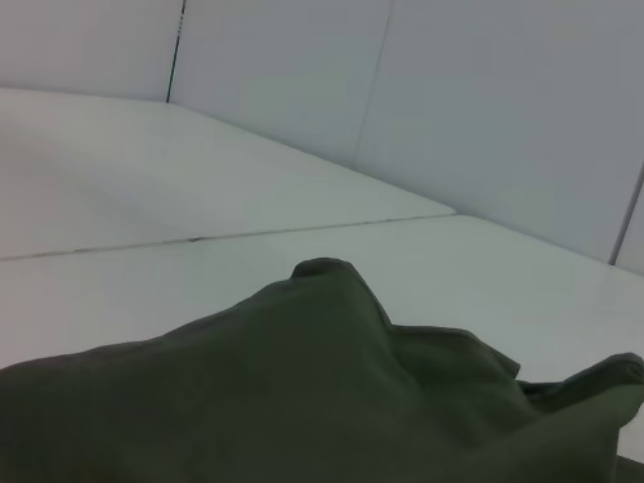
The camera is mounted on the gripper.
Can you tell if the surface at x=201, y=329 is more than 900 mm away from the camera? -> no
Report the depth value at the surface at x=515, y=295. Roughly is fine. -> Roughly 699 mm from the viewpoint.
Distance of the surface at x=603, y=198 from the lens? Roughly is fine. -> Depth: 908 mm.
